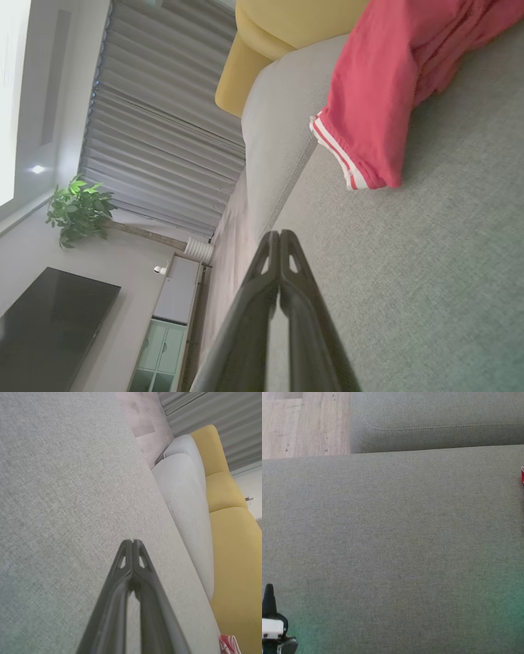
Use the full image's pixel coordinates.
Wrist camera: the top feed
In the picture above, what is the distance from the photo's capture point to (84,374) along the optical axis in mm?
2002

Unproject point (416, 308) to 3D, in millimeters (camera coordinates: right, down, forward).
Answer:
(89, 65, 144)

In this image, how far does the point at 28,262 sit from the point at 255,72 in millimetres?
2906

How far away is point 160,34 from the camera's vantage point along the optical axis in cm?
326.7

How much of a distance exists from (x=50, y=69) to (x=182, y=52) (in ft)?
4.633

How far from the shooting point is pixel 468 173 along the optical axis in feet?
0.483

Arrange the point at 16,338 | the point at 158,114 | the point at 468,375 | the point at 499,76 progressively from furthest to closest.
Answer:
1. the point at 158,114
2. the point at 16,338
3. the point at 499,76
4. the point at 468,375

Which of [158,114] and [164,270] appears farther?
[158,114]

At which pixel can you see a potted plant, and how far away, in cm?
[80,215], 320.5 cm

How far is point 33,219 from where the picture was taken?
124.83 inches

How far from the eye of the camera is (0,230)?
9.307ft

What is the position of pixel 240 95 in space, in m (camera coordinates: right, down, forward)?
(-0.217, -1.001, 2.783)

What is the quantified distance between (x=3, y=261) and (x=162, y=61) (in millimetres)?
2709

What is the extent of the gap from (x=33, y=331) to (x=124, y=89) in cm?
276.5

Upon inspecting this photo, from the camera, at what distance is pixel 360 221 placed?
0.717 feet

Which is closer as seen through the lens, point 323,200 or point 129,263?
point 323,200

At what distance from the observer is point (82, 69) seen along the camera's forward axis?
3298 millimetres

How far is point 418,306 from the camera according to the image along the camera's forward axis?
0.473 feet
